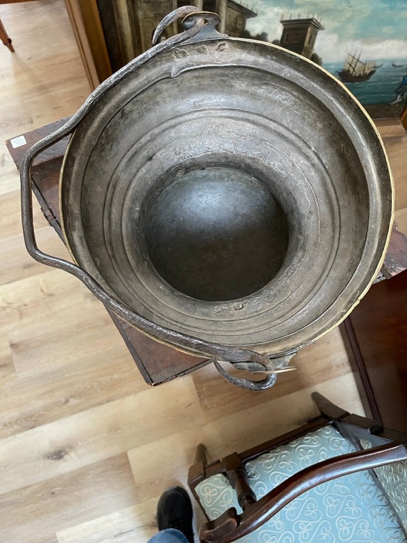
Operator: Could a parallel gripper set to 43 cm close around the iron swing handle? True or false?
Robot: True.
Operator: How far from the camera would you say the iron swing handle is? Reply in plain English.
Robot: Close to 58.5 cm.
